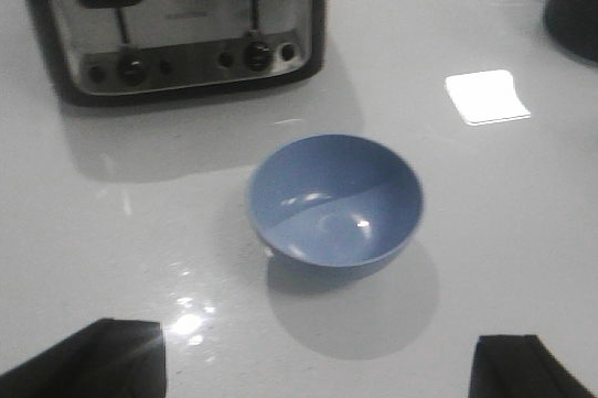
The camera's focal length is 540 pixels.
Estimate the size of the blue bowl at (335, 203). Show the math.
Actual size ≈ 13.0 cm
Opposite edges: (248, 192), (420, 217)
Size in the image = √((420 − 248)² + (217 − 192)²) = 174 px
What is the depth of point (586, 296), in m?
0.42
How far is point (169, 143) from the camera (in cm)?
51.6
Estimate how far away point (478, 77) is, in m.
0.60
